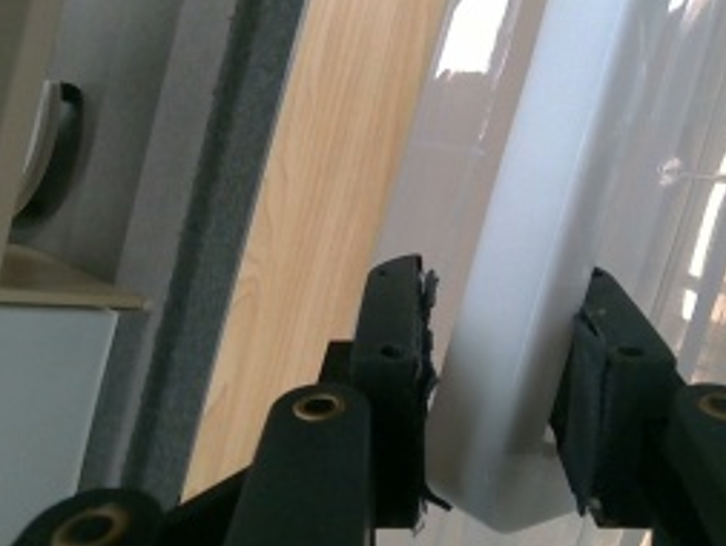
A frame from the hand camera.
which of the spot at pixel <408, 1> and the spot at pixel <64, 271> does the camera see from farther away
The spot at pixel <64, 271>
which of the spot at pixel <210, 288> and the spot at pixel <276, 337> does the camera see from farther away
The spot at pixel <210, 288>
which of the spot at pixel <546, 314> and the spot at pixel <110, 466> does the camera see from farther away
The spot at pixel <110, 466>
How far does the camera sit from the spot at pixel <276, 93>? In m, please.
~1.33 m
Not the pixel distance, the real one: how far is the spot at pixel <408, 1> from the spot at pixel <210, 288>? In m, please.
~1.07 m
